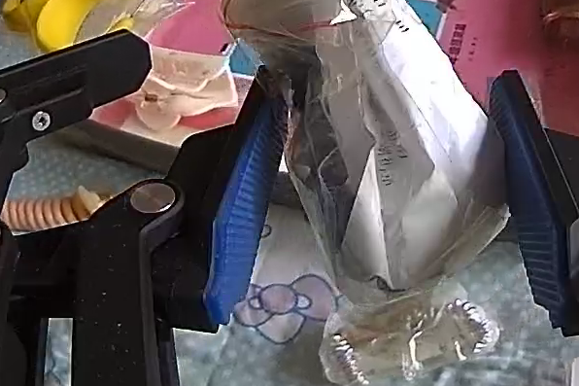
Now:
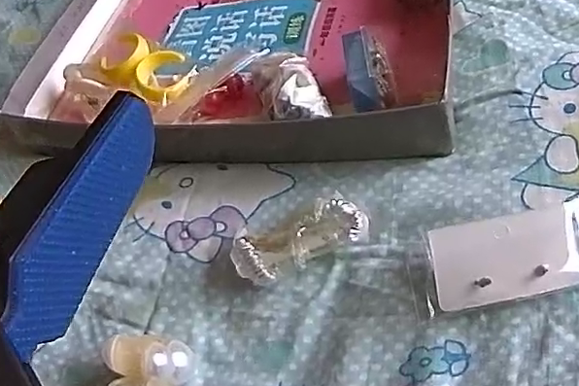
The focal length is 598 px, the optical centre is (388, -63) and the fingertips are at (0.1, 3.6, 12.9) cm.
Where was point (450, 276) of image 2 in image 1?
out of view
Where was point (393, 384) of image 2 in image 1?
out of view
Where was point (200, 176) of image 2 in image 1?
[283, 227]
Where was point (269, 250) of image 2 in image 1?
[371, 353]
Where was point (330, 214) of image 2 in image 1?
[452, 317]
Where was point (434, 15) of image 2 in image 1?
out of view
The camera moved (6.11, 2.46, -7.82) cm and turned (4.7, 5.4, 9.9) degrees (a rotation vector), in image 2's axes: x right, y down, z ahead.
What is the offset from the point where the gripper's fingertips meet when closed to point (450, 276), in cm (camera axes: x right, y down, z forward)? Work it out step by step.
Same point in image 1: out of view, so can't triangulate
Depth ≈ 23.0 cm
Right of the camera ≈ 2.7 cm
Down from the camera ≈ 14.8 cm
From the fingertips = (right, down, depth) - fingertips = (2.7, 14.8, 23.0) - (0.1, 3.6, 12.9) = (2.6, 11.2, 10.1) cm
Is that point where the fingertips would close? no
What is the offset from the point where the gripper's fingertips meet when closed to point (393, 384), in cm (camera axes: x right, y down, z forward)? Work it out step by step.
Same point in image 1: out of view, so can't triangulate
Depth ≈ 19.8 cm
Right of the camera ≈ 0.2 cm
Down from the camera ≈ 18.7 cm
From the fingertips = (right, down, depth) - fingertips = (0.2, 18.7, 19.8) - (0.1, 3.6, 12.9) = (0.1, 15.1, 6.9) cm
Is that point where the fingertips would close? no
